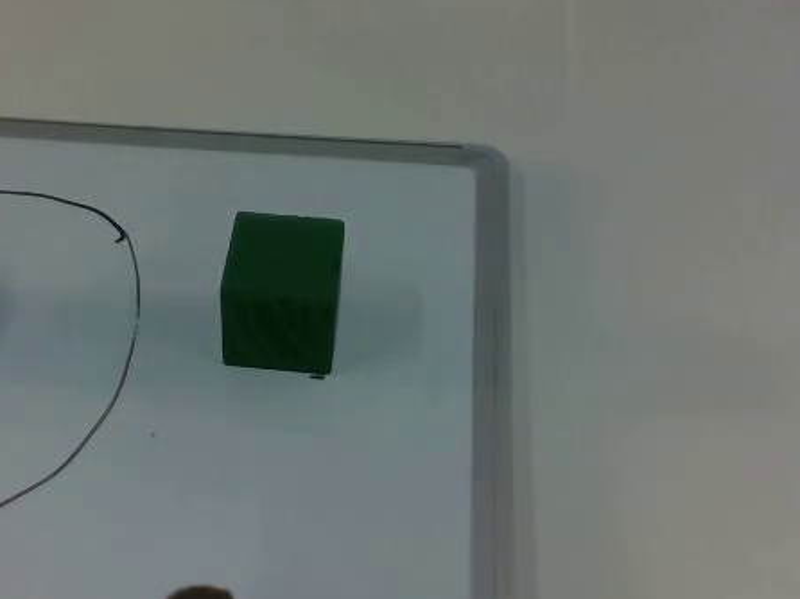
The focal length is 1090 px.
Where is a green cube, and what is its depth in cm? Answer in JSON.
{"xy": [286, 260], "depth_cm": 46.0}
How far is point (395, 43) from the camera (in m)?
0.660
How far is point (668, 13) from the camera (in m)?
0.675
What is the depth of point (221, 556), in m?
0.425
